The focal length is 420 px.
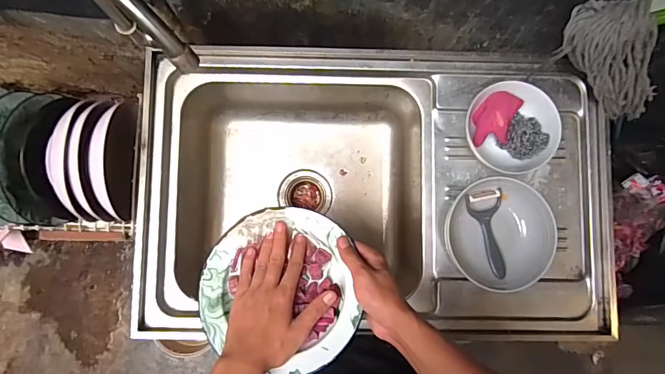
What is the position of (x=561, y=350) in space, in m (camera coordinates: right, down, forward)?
(0.784, 0.559, 1.425)

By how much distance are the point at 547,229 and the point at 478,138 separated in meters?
0.176

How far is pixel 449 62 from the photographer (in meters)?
0.701

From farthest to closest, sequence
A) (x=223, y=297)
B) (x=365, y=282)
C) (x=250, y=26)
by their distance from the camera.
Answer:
(x=250, y=26) → (x=223, y=297) → (x=365, y=282)

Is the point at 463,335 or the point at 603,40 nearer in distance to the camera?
the point at 603,40

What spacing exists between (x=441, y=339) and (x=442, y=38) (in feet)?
1.658

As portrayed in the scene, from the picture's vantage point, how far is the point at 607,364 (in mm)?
1436

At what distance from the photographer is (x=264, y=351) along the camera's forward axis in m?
0.482

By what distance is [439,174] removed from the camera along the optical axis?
0.712m

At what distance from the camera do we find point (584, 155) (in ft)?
2.322

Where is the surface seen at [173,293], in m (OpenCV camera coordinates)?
(-0.264, 0.175, 0.690)

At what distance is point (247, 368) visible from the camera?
465mm

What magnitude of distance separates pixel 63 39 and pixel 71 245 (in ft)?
2.722

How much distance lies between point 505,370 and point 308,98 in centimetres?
118.5

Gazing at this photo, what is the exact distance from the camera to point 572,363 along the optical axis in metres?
1.422

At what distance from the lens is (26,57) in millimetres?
967

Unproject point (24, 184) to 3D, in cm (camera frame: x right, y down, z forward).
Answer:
(-46.5, -0.4, 62.9)

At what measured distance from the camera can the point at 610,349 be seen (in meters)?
1.437

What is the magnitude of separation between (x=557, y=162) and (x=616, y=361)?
1.139 meters

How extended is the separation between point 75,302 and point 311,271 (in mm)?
1204

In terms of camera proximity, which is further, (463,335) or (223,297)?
(463,335)

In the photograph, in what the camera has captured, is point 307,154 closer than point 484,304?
No

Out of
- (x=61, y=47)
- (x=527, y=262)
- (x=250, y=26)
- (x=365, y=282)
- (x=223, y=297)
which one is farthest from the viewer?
(x=61, y=47)
